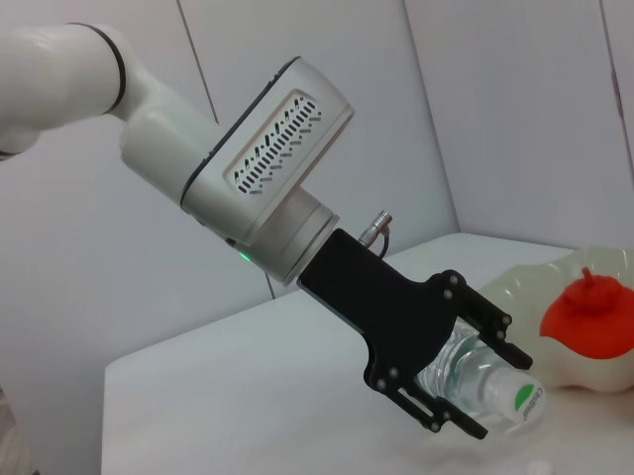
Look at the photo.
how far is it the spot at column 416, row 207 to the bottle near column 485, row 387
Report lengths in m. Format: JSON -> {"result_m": 0.616}
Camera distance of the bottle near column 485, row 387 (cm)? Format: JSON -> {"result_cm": 40.1}
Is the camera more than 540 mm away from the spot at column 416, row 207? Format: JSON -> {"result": true}
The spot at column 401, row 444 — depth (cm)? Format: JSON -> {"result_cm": 44.7}
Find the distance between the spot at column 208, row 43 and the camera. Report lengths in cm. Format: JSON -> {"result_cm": 85.8}
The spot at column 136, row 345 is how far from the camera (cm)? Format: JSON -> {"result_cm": 86.8}
